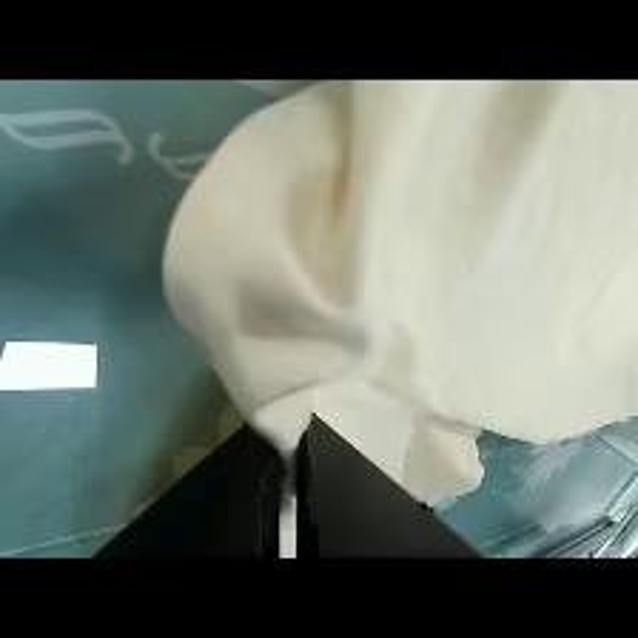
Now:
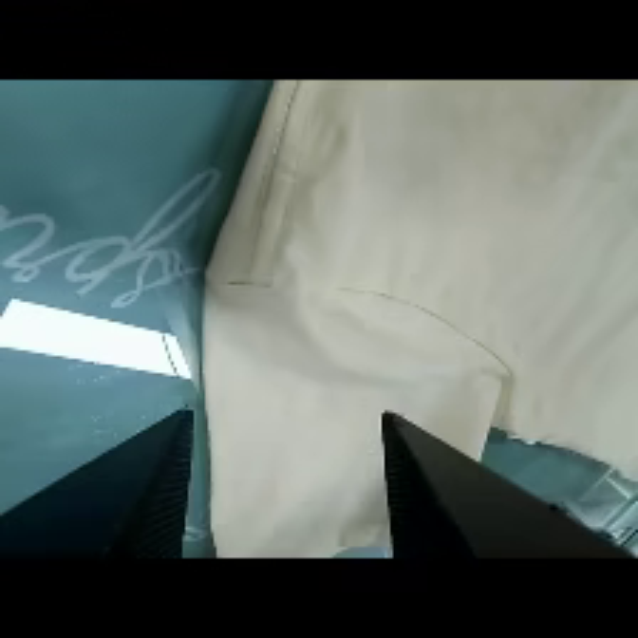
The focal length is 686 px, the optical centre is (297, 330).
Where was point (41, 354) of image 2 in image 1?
out of view
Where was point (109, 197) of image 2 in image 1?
out of view
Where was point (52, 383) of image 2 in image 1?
out of view
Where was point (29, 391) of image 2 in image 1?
out of view
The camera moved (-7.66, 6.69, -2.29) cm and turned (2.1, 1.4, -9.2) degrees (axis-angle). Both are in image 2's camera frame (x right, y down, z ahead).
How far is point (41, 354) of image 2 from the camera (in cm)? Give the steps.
Match in image 1: out of view, so can't triangulate
Depth by eye ≈ 17.7 cm
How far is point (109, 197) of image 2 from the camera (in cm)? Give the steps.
Match in image 1: out of view, so can't triangulate
Depth by eye ≈ 15.9 cm
